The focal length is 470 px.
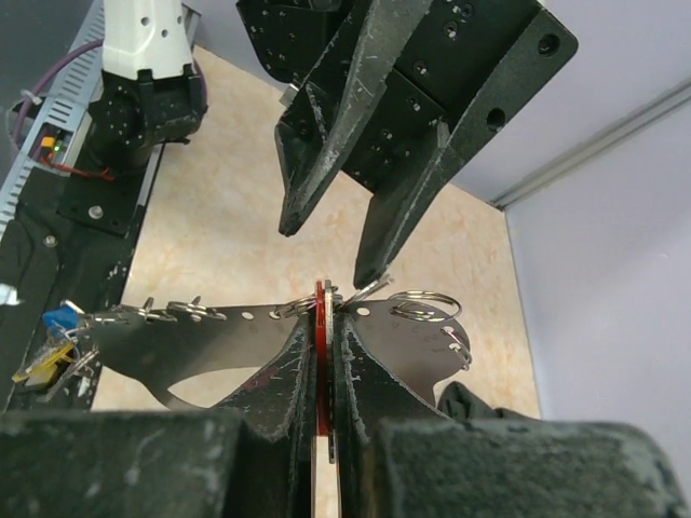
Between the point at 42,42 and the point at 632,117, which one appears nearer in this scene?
the point at 42,42

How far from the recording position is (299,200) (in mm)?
148

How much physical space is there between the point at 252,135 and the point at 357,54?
0.542m

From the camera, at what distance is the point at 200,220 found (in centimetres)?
56.6

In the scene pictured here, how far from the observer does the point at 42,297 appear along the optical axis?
0.424m

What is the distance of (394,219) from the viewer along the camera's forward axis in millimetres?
160

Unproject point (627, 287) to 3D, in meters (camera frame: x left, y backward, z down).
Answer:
(-0.478, -0.788, 0.049)

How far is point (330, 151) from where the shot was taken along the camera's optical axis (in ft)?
0.496

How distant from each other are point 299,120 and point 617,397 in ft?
2.508

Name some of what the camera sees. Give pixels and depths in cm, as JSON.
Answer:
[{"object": "flat curved metal plate", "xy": [208, 336], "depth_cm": 16.2}, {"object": "red key", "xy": [321, 308], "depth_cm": 13.1}]

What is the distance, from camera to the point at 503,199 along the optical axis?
3.443 ft

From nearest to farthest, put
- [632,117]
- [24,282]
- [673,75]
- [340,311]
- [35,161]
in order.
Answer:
[340,311] → [24,282] → [35,161] → [673,75] → [632,117]

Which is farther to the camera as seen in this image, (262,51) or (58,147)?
(58,147)

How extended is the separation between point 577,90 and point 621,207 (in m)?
0.225

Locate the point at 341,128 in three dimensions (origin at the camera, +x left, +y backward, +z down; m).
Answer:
(0.001, -0.154, -0.043)

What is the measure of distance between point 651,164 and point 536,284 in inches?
11.53

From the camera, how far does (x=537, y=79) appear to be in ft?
0.580

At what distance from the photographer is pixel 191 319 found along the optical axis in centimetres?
16.0
